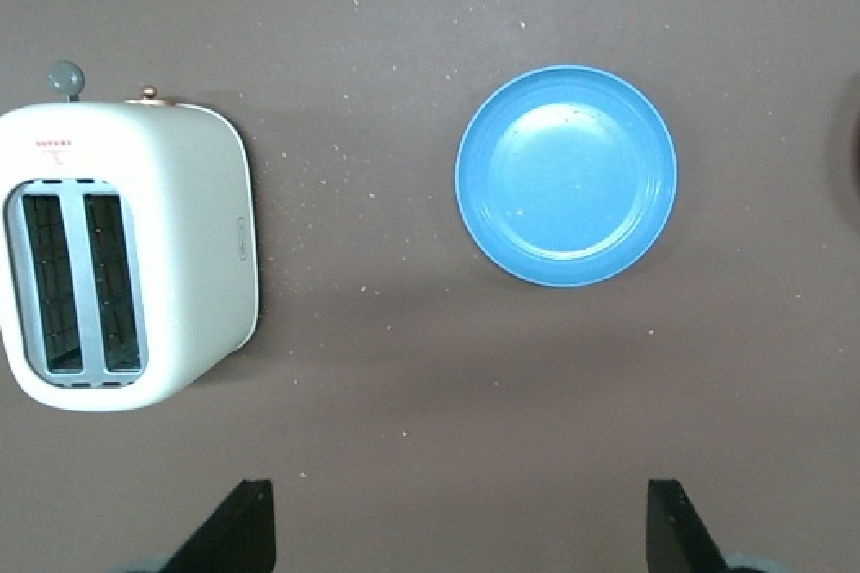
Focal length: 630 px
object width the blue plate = 19.9cm
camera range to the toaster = 46.4cm
